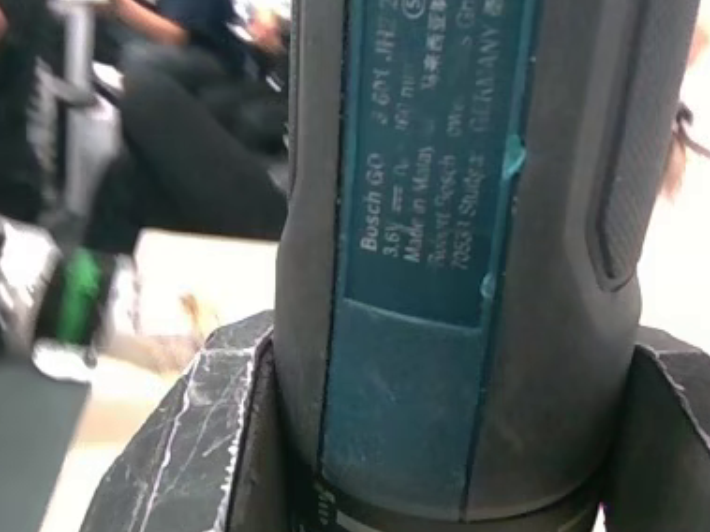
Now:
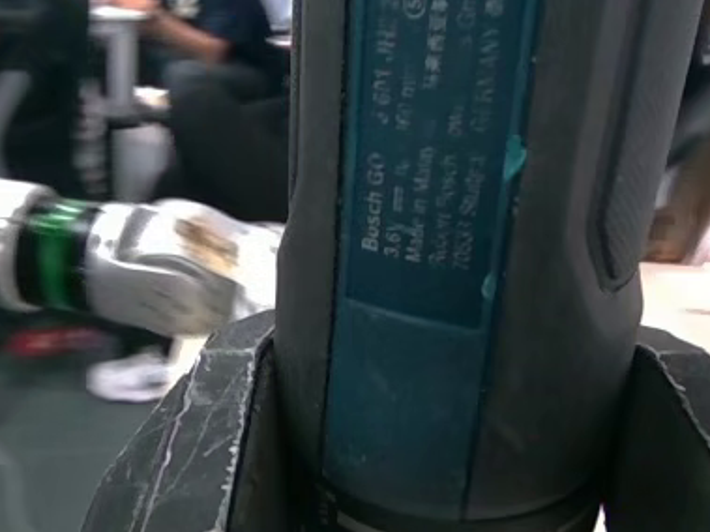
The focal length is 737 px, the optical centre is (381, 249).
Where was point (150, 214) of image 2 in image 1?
moved
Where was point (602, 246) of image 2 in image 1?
on the gripper
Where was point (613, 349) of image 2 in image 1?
on the gripper
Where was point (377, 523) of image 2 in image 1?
on the gripper
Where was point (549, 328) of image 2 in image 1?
on the gripper
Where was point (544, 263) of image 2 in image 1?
on the gripper
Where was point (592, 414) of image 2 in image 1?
on the gripper
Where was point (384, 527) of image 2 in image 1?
on the gripper
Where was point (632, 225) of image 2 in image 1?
on the gripper
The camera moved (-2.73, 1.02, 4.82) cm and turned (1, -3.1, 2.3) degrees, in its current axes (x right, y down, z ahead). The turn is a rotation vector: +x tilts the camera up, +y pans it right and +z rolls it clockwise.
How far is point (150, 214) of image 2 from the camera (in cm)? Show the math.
Same point in image 1: it moved, so can't triangulate
Depth by eye ≈ 35.0 cm
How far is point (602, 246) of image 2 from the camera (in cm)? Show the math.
Same point in image 1: it moves with the camera, so can't triangulate
Depth by eye ≈ 6.3 cm
